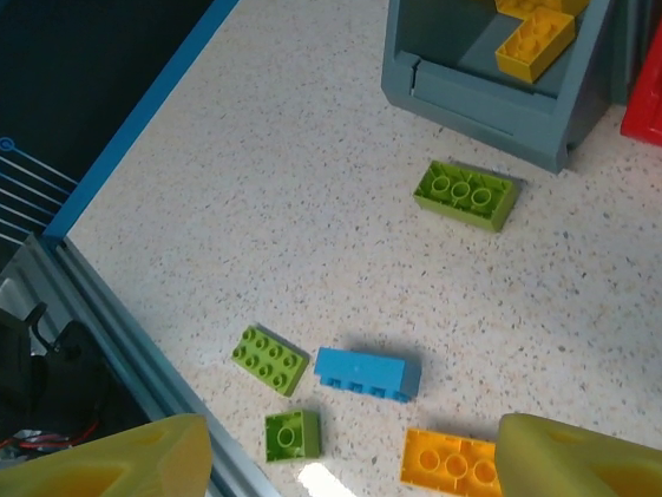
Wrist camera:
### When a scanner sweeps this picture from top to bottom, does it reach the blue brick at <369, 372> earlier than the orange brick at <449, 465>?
yes

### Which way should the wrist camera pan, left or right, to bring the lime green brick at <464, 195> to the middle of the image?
right

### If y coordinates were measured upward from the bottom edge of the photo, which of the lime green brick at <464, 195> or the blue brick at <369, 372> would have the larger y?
the lime green brick

